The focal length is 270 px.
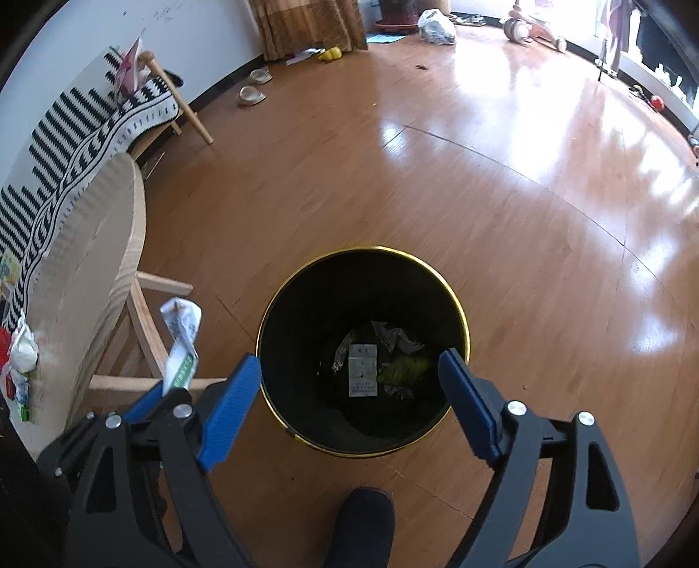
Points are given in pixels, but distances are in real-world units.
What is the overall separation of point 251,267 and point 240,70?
71.55 inches

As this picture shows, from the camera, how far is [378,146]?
2.456ft

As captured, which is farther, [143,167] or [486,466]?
[143,167]

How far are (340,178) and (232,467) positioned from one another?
0.81 m

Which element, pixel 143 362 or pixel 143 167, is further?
pixel 143 167

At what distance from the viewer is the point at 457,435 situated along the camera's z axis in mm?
418

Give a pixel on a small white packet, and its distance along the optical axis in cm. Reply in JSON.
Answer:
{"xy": [363, 372], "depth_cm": 47.5}

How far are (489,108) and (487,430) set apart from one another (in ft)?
3.57

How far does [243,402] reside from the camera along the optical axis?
0.09 meters

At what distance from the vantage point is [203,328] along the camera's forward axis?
63.9 cm

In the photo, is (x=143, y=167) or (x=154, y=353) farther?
(x=143, y=167)

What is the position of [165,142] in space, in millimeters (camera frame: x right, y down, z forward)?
(-1269, -988, 1312)

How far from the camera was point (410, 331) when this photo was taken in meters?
0.45

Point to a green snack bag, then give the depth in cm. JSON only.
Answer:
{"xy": [404, 369], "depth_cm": 44.8}

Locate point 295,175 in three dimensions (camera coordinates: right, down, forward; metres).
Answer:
(-0.171, -0.343, 0.774)

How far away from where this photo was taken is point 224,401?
79mm

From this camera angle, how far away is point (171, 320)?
0.437 feet

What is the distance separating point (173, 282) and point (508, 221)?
89.9cm

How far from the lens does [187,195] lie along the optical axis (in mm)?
912
